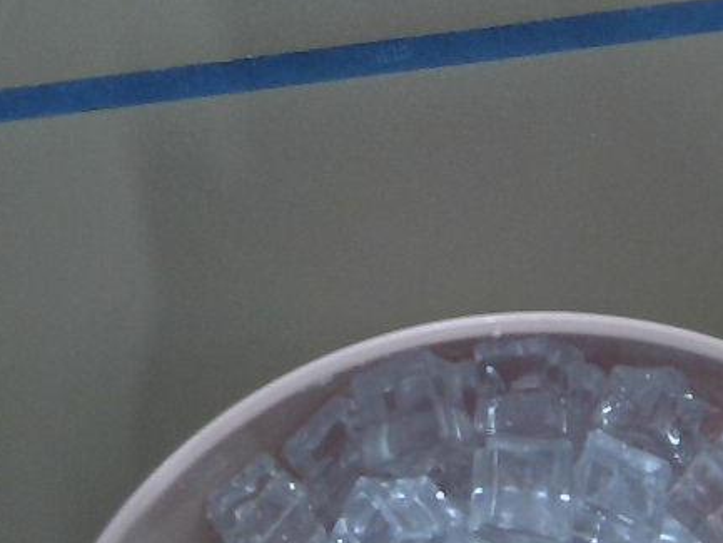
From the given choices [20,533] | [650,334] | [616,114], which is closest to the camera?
[650,334]

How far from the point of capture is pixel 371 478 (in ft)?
0.627

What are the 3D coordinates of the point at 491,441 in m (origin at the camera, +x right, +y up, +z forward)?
(0.031, -0.040, 0.185)

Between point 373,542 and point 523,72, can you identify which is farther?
point 523,72

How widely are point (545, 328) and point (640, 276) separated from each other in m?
0.106

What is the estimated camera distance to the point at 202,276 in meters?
0.242

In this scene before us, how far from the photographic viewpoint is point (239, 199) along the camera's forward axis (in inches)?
9.38

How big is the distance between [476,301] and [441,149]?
0.048 meters

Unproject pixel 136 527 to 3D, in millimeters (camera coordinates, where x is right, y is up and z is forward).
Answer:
(-42, -48, 152)

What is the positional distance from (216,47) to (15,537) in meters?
0.167

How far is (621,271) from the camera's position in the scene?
0.229 meters

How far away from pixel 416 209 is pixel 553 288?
1.89 inches

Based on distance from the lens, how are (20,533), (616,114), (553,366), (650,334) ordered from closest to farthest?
(650,334), (553,366), (616,114), (20,533)

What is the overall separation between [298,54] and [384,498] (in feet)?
0.425

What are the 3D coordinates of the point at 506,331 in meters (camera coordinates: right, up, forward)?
(0.026, -0.011, 0.137)

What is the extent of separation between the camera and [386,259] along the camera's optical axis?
0.236 meters

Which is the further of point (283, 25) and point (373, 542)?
point (283, 25)

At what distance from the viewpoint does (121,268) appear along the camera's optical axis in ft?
0.802

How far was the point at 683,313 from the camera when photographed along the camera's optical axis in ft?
0.751

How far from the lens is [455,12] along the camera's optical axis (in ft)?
0.738

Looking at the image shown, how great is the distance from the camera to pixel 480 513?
0.185 m

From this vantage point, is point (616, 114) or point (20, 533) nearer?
point (616, 114)

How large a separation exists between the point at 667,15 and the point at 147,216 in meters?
0.168
